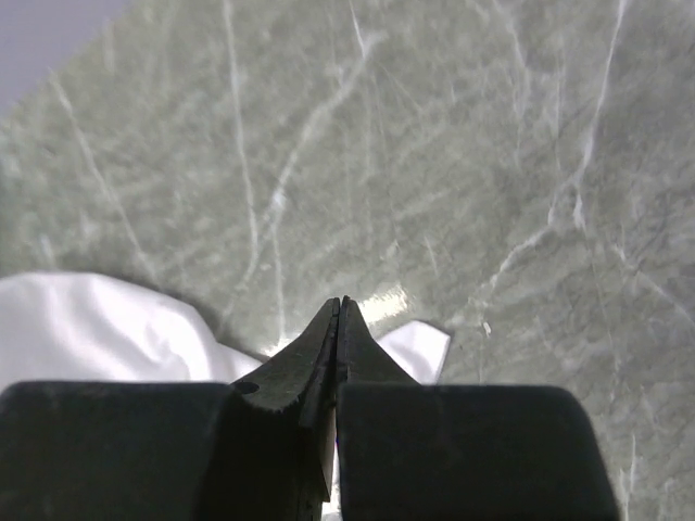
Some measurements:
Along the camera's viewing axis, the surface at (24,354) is 395mm out.
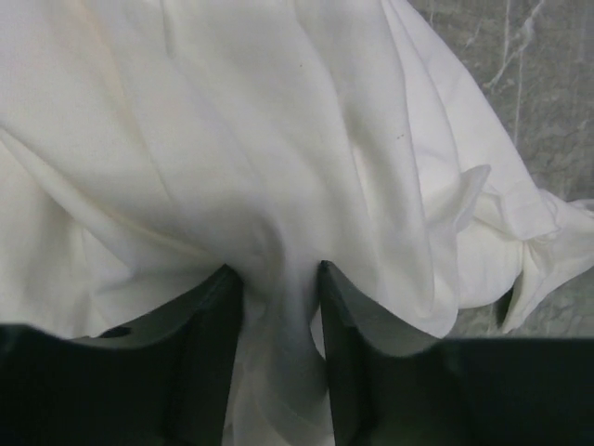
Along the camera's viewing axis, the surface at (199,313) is 88mm out.
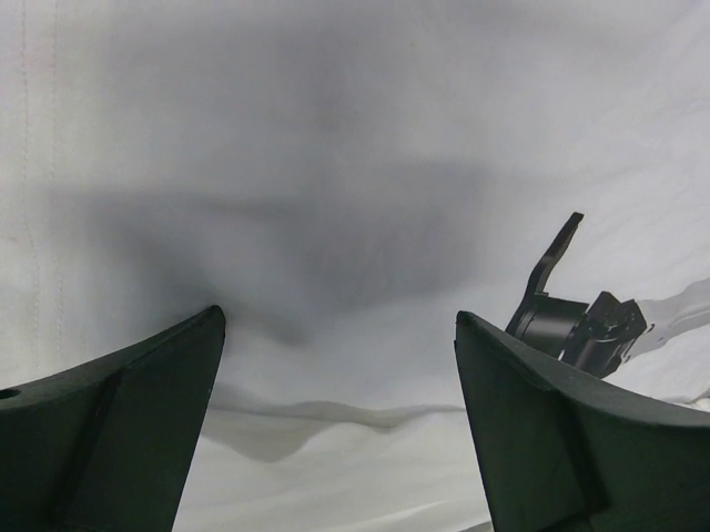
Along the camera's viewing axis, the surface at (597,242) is 194mm out.
